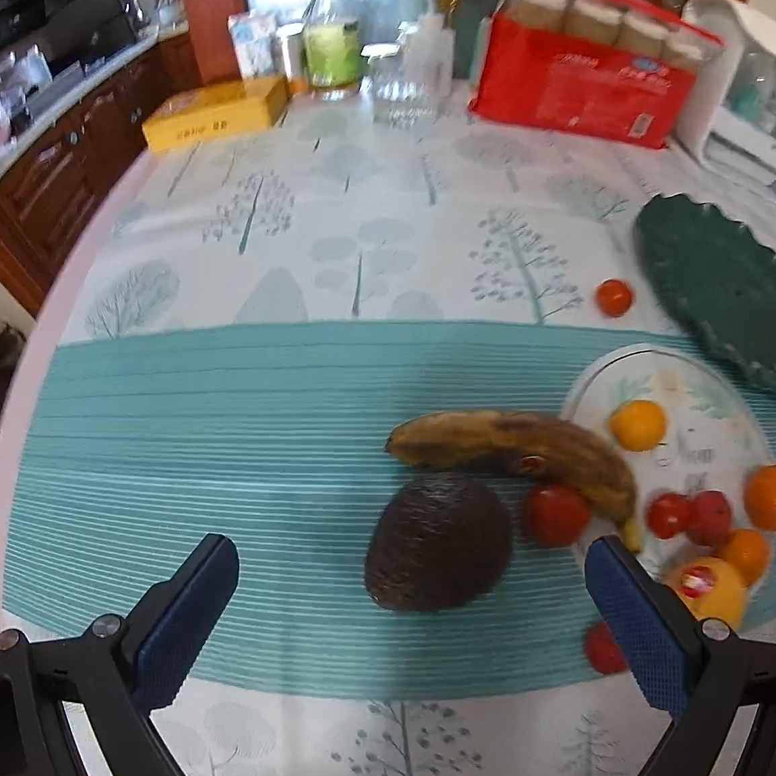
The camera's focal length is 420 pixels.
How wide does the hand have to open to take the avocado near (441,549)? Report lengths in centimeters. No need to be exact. I'd say 6 cm.
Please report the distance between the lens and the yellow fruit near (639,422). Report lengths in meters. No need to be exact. The camera is 0.21 m from the yellow fruit near (639,422).
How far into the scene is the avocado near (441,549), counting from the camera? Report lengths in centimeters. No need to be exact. The avocado near (441,549) sits about 16 cm away.
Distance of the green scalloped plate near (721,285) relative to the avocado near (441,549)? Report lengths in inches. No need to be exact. approx 14 in
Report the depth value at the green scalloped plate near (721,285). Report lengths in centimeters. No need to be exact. Roughly 29 cm.
